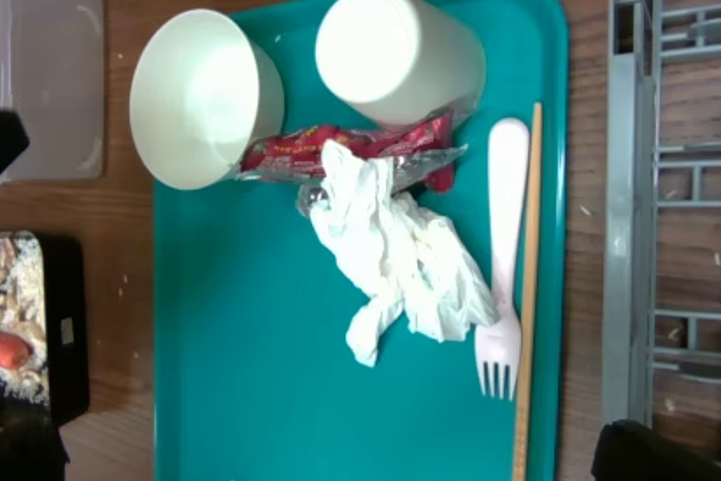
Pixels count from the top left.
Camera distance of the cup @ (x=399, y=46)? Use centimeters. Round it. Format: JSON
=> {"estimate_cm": 27}
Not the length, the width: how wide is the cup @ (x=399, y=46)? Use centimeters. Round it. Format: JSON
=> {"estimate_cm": 6}
